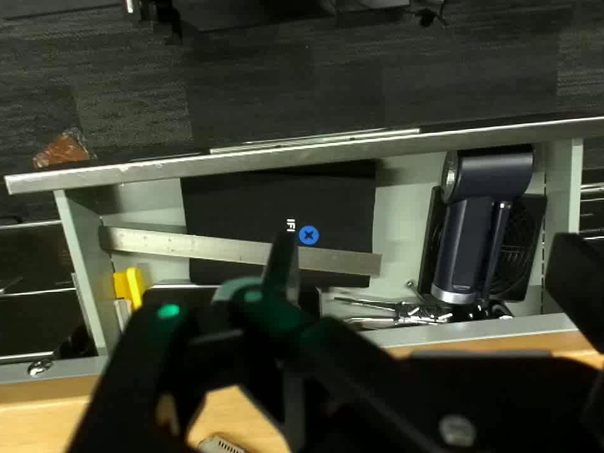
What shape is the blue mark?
Round, with a dark X
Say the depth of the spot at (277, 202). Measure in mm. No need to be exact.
494mm
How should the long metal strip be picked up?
Grip it by its long edges, near the middle
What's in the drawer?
Metal ruler, flat black item, dark cylindrical device, yellow object, metal tools
